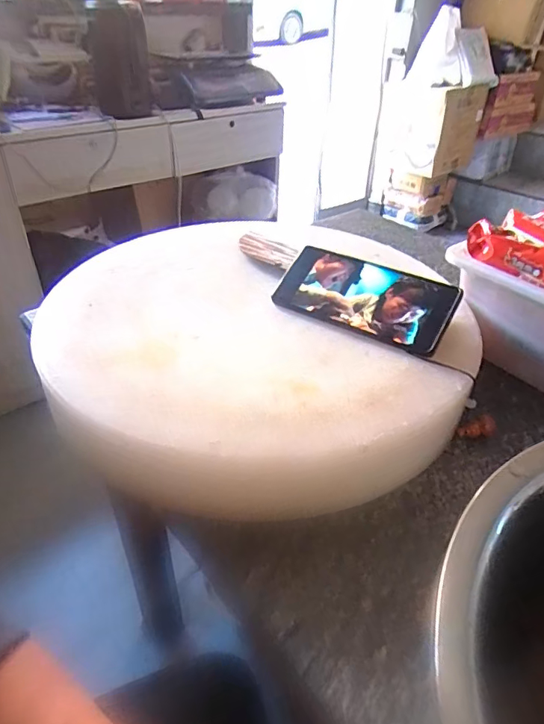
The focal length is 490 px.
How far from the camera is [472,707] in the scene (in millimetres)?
191

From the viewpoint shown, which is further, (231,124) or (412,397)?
(231,124)

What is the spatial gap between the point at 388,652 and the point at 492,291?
1.094ft

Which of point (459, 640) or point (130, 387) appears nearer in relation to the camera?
point (459, 640)

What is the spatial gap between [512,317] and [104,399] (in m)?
0.376

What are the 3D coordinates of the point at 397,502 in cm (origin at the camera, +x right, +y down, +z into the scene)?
(9.7, 10.9, 38.3)

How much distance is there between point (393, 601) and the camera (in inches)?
12.65

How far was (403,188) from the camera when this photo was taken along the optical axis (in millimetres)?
2575

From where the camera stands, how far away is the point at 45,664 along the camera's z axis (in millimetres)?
260

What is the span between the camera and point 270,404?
367 millimetres

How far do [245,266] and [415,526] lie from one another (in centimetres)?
31.7

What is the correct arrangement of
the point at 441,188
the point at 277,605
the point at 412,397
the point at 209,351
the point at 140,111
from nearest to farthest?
the point at 277,605, the point at 412,397, the point at 209,351, the point at 140,111, the point at 441,188

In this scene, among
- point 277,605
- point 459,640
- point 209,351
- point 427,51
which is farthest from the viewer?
point 427,51

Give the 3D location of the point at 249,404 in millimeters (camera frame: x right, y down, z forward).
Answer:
(-17, 31, 365)

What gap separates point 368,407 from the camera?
1.206 feet

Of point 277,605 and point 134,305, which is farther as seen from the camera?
point 134,305

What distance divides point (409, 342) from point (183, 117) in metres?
1.329

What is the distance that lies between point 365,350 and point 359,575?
0.583 ft

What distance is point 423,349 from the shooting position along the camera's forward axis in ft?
1.370

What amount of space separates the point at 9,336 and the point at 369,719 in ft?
4.411

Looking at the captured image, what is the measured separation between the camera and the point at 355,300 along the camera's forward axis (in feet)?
1.488

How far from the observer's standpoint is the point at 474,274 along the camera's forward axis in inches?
18.85

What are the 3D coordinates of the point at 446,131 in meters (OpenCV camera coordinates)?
(0.843, -1.113, 2.384)
